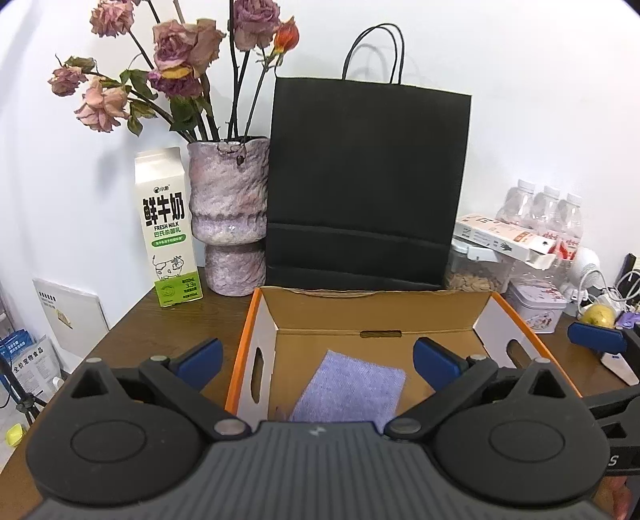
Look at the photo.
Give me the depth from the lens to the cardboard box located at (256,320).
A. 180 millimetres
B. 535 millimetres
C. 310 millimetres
C
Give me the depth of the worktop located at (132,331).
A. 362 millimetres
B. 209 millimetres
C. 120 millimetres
A
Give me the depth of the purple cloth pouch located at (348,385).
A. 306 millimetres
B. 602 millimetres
A
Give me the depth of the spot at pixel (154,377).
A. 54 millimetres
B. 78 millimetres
B
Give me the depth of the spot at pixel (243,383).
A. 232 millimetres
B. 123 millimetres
A
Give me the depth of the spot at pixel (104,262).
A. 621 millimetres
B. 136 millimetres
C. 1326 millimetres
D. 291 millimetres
A
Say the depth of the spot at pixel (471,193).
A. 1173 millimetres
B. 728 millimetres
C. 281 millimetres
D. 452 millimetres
D
